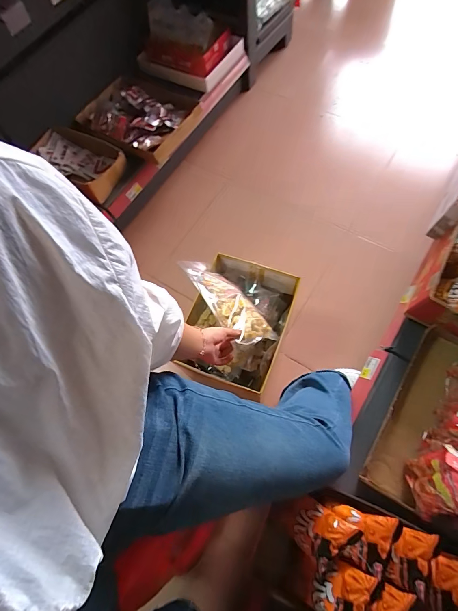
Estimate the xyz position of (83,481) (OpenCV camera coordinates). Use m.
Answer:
(-0.112, 0.135, 0.248)

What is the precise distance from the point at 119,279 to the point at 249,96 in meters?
1.390

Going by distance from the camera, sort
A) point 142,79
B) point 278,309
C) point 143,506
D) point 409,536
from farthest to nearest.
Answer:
point 142,79
point 278,309
point 409,536
point 143,506

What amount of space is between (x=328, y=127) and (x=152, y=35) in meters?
0.718

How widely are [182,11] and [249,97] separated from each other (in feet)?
1.184

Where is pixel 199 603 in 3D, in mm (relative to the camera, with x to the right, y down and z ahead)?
(-68, 690, 749)

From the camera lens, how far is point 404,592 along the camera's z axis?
53.5 cm

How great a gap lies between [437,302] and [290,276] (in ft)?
1.031

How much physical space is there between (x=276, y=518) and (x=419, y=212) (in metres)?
1.064

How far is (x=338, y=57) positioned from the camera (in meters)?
1.549

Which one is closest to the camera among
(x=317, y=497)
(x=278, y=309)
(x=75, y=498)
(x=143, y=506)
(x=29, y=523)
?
(x=29, y=523)

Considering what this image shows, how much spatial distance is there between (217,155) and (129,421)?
1198 mm

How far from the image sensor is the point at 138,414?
0.876 feet

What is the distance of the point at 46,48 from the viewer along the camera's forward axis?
3.408ft

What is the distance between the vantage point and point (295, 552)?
63.5 centimetres

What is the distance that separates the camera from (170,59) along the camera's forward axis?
113.9cm

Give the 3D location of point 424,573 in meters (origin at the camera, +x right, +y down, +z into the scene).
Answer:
(0.317, 0.435, 0.526)

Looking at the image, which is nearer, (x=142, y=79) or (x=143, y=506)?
(x=143, y=506)

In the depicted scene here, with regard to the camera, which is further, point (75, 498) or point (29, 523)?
point (75, 498)

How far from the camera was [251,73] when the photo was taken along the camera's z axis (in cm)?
126.6

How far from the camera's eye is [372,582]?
53.7 cm

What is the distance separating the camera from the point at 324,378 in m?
0.830

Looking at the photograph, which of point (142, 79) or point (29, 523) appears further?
point (142, 79)
